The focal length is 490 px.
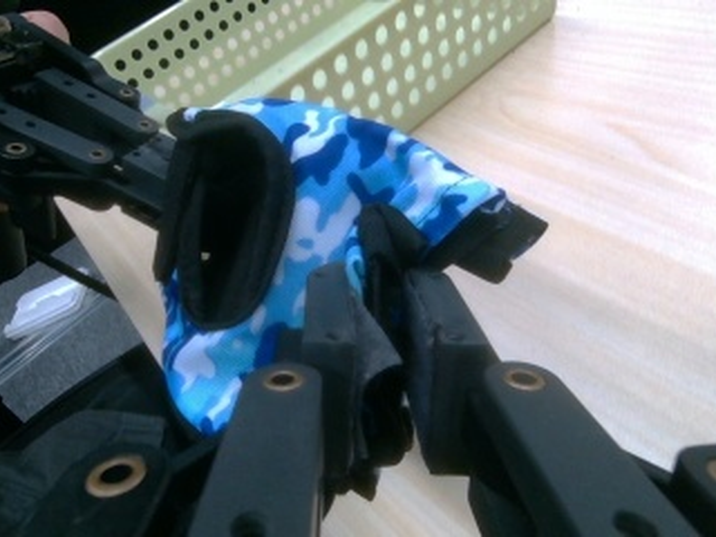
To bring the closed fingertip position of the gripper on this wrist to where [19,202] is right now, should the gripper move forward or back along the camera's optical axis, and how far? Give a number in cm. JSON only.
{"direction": "forward", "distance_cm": 3.5}

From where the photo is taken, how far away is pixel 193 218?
0.114 metres

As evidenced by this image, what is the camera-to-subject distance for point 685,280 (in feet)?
0.663

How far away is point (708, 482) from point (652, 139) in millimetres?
250

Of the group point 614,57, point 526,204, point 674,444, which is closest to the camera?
point 674,444

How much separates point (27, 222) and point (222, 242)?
89mm

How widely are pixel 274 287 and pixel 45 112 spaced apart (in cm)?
14.0

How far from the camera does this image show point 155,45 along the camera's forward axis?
14.53 inches

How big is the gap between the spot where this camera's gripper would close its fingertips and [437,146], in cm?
20.9

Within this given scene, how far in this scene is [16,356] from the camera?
1.218 metres

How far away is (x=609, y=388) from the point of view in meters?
0.183

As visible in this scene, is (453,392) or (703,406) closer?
(453,392)

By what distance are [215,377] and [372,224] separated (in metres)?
0.045

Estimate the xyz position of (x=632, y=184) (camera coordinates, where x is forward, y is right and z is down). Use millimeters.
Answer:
(241, 131, -40)

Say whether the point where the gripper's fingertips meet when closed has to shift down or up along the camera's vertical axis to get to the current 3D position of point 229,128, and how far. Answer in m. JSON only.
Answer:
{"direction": "up", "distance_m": 0.037}

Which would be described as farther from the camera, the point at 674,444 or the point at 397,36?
the point at 397,36

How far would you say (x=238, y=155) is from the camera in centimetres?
10.9

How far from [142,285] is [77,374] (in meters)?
1.029

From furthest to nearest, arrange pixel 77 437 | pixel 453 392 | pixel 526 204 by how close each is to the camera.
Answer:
pixel 77 437 → pixel 526 204 → pixel 453 392

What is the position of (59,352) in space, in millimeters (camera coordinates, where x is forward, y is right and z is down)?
(1192, -764, 215)

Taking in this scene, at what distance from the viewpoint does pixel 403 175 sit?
0.308 ft

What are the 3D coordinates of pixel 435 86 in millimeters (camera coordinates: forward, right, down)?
(307, 48, -114)

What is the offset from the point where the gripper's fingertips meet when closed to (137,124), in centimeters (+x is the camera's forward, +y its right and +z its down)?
(6.1, -8.3, -6.0)

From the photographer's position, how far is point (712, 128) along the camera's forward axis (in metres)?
0.251

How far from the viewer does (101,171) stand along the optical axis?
151 mm
